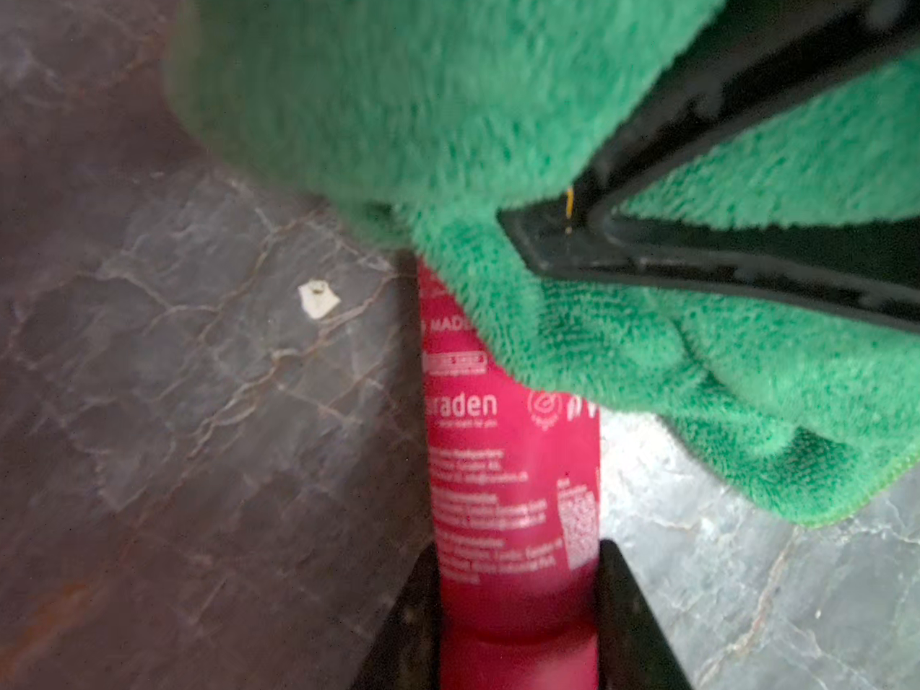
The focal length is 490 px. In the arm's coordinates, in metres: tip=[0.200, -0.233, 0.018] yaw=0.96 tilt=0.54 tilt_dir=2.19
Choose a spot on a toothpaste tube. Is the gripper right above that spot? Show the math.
Toothpaste tube: at (510, 477)
Where the gripper would land: (520, 567)
Gap right in the picture ≈ -0.005 m
Gap up in the picture ≈ 0.022 m
Picture right, in the arm's axes = (cos(yaw), sin(yaw)) = (cos(0.96), sin(0.96)) = (0.574, 0.819)
Picture up, in the arm's axes = (-sin(yaw), cos(yaw)) = (-0.819, 0.574)
Move = gap right × picture right + gap up × picture up = -0.005 × (0.574, 0.819) + 0.022 × (-0.819, 0.574) = (-0.021, 0.009) m
Target = tip + move = (0.200, -0.233) + (-0.021, 0.009) = (0.179, -0.224) m
Distance to move = √((-0.021)² + 0.009²) = 0.023 m
Lined up (within 0.02 m)? 0.023 ≥ 0.02, so no
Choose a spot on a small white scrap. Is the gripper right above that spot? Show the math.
Small white scrap: at (318, 300)
Where the gripper would land: (520, 567)
Gap right in the picture ≈ -0.039 m
Gap up in the picture ≈ 0.048 m
Picture right, in the arm's axes = (cos(yaw), sin(yaw)) = (cos(0.96), sin(0.96)) = (0.574, 0.819)
Picture up, in the arm's axes = (-sin(yaw), cos(yaw)) = (-0.819, 0.574)
Move = gap right × picture right + gap up × picture up = -0.039 × (0.574, 0.819) + 0.048 × (-0.819, 0.574) = (-0.062, -0.004) m
Target = tip + move = (0.200, -0.233) + (-0.062, -0.004) = (0.138, -0.237) m
Distance to move = √((-0.062)² + (-0.004)²) = 0.062 m
Lined up (within 0.02 m)? 0.062 ≥ 0.02, so no
